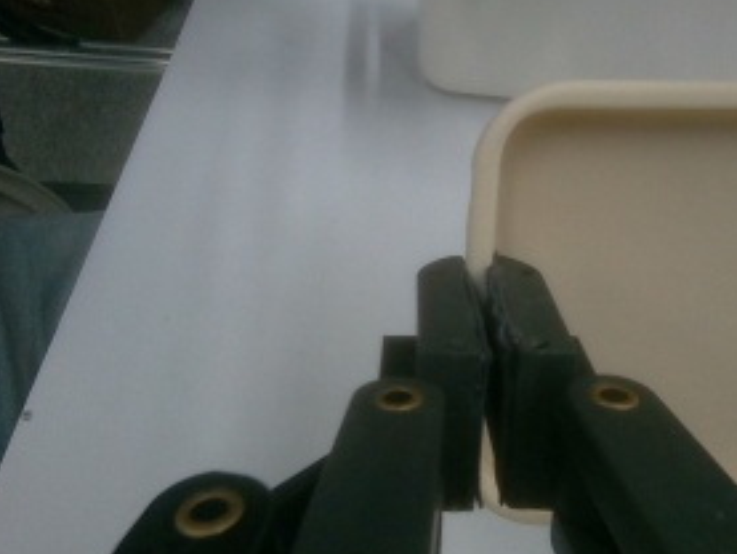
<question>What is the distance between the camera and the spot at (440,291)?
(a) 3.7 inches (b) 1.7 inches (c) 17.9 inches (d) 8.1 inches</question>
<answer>(a) 3.7 inches</answer>
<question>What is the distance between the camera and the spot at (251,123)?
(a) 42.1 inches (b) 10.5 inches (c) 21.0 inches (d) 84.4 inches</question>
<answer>(b) 10.5 inches</answer>
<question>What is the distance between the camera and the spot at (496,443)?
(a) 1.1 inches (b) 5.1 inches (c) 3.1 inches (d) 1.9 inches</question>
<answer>(c) 3.1 inches</answer>
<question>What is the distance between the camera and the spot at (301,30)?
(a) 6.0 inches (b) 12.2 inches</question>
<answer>(b) 12.2 inches</answer>
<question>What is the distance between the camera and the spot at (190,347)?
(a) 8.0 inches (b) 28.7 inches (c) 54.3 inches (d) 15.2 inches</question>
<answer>(a) 8.0 inches</answer>
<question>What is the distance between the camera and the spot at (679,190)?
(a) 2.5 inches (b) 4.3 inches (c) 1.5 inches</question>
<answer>(b) 4.3 inches</answer>
